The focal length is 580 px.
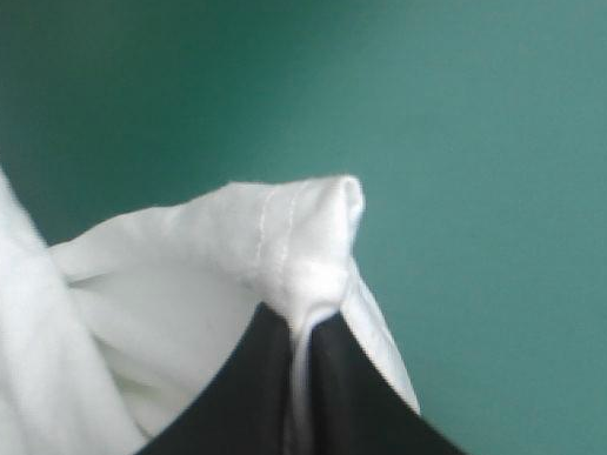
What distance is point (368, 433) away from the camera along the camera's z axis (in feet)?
0.247

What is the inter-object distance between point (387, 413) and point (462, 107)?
0.710 ft

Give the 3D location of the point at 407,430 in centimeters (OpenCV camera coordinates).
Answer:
(1.3, 2.6, 7.6)

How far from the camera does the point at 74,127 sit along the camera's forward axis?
269 millimetres

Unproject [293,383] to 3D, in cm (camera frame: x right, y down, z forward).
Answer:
(-0.2, 2.7, 10.3)

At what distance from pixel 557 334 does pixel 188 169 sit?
17.2 centimetres

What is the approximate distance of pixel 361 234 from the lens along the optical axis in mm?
254

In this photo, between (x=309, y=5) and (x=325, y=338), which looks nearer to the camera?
(x=325, y=338)

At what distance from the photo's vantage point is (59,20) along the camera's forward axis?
0.283m

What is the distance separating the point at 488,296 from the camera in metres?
0.248

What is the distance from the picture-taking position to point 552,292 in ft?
0.815

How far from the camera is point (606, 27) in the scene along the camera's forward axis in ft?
0.925

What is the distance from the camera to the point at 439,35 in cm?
28.1

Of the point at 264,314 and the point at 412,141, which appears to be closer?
the point at 264,314

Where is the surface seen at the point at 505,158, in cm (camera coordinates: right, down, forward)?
(9.1, -3.2, 26.4)

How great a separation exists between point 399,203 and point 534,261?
2.41 inches

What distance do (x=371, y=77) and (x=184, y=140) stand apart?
0.308 feet

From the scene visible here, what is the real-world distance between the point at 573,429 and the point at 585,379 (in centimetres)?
2.0

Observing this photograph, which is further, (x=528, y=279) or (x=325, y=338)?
(x=528, y=279)

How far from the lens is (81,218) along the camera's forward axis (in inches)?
10.16

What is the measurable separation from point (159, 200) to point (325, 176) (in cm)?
7.5
